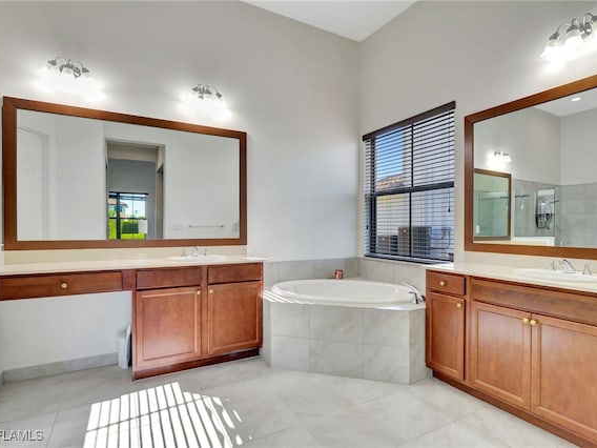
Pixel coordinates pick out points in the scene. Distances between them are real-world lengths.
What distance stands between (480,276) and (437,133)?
1519mm

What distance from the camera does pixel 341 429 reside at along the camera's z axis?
6.05 feet

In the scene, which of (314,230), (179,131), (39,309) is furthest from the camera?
(314,230)

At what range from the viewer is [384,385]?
2340mm

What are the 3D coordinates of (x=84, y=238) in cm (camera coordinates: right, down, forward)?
(-165, 11, 259)

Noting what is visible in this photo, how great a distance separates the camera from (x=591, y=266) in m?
1.92

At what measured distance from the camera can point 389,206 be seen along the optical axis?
11.8 feet

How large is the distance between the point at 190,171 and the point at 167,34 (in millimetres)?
1194

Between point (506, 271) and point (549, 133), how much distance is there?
0.98 meters

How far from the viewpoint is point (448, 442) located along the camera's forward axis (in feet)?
5.64

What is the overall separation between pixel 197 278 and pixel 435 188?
2238mm

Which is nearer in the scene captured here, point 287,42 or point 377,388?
point 377,388

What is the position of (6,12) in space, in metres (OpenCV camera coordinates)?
(-2.06, -1.50, 2.39)

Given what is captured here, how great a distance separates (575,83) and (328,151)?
2.19m

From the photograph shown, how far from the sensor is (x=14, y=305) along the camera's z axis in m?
2.44

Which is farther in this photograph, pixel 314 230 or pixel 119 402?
pixel 314 230

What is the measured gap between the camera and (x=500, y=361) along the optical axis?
1.97 m

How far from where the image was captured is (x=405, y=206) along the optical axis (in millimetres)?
3409

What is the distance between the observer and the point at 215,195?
3113mm

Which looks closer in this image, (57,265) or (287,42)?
(57,265)

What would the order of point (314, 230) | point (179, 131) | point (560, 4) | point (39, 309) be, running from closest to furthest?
point (560, 4) → point (39, 309) → point (179, 131) → point (314, 230)

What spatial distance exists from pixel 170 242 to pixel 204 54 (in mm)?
1750

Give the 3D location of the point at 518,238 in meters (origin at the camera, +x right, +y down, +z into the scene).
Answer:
(1.58, 0.10, 2.32)
